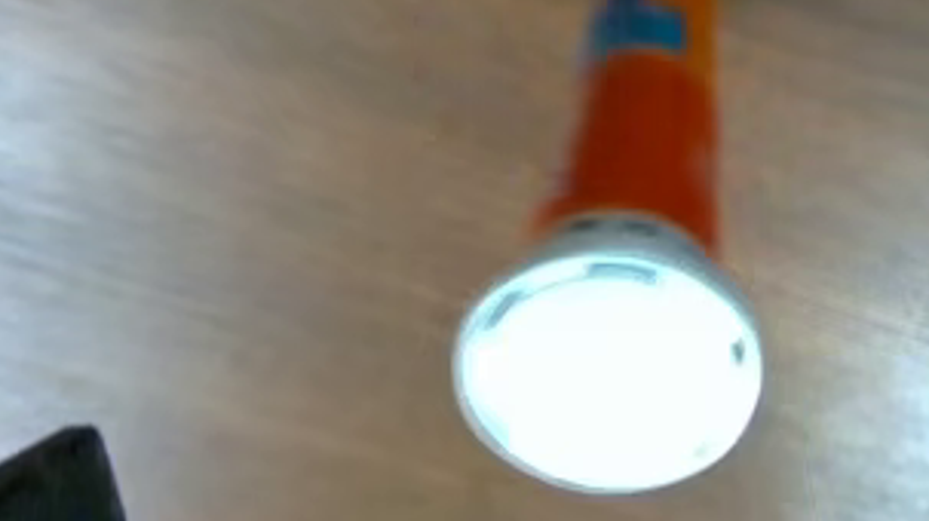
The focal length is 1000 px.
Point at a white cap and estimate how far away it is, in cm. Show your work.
Location: (611, 357)
Opposite edges: (515, 270), (710, 465)
Size in the image = √((710 − 515)² + (465 − 270)²) = 276 px
True size ≈ 3.4 cm
Depth = focal length × true size / size in the image = 1000 × 3.4 / 276 = 12.3 cm
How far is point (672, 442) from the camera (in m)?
0.12
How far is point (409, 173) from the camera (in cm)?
26.7
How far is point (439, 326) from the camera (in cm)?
28.8
